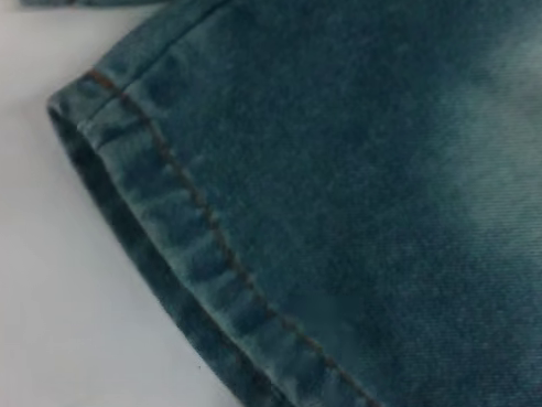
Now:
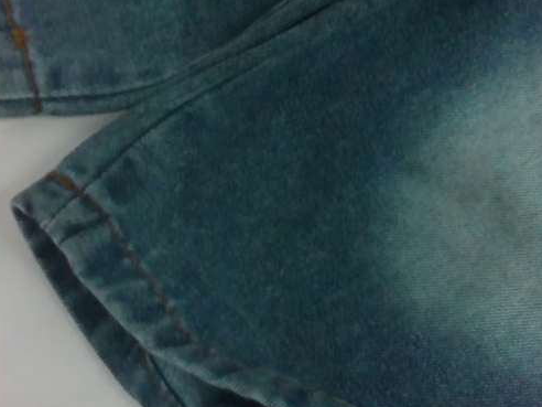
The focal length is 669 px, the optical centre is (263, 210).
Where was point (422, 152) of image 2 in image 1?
[490, 60]
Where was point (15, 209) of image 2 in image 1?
[51, 109]
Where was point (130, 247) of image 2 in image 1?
[173, 153]
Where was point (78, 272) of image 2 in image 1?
[116, 181]
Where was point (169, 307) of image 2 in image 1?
[213, 219]
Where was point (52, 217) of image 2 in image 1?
[89, 119]
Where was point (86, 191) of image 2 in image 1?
[126, 92]
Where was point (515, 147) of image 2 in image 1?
out of view
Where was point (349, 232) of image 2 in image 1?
[405, 145]
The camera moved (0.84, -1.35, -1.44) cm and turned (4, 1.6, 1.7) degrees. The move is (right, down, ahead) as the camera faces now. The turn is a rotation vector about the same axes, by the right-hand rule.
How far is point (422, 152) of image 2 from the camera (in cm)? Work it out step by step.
Same point in image 1: (490, 60)
Lens distortion: small
Corrected for the turn = (490, 60) rotated by (-4, -1.6, -1.7) degrees = (463, 103)
Disparity in y = 103 - 152 = -49 px
Pixels from centre = 103 - 210 = -107 px
Depth = (focal length * move down - pixels from centre * move ahead) / disparity = (669 * (-1.35) - (-107) * (-1.44)) / (-49) = (-903.15 - 154.08) / (-49) = -1057.23 / (-49) = 21.6 cm
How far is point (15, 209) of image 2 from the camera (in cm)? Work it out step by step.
Same point in image 1: (51, 109)
Lens distortion: small
Corrected for the turn = (51, 109) rotated by (-4, -1.6, -1.7) degrees = (30, 162)
Disparity in y = 162 - 209 = -47 px
Pixels from centre = 162 - 210 = -48 px
Depth = (focal length * move down - pixels from centre * move ahead) / disparity = (669 * (-1.35) - (-48) * (-1.44)) / (-47) = (-903.15 - 69.12) / (-47) = -972.27 / (-47) = 20.7 cm
